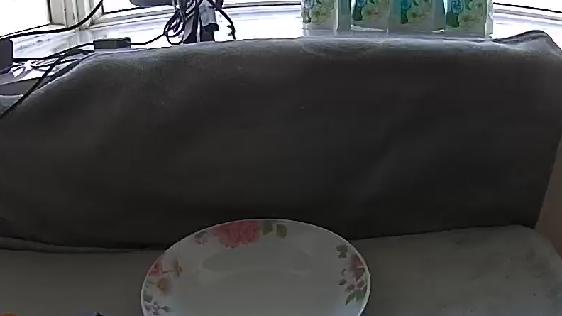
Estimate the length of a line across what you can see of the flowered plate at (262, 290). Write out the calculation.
Actual size: about 17.4 cm
Edge pixels: (141, 292), (368, 292)
Size in the image = 368 - 141 = 227 px
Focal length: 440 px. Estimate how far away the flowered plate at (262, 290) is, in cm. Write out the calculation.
Depth = focal length * actual size / size in the image = 440 * 17.4 / 227 = 33.7 cm
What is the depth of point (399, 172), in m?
0.400
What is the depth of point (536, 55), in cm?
34.9
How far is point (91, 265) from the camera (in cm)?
40.6
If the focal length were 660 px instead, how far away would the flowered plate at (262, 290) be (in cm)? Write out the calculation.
Depth = focal length * actual size / size in the image = 660 * 17.4 / 227 = 50.6 cm
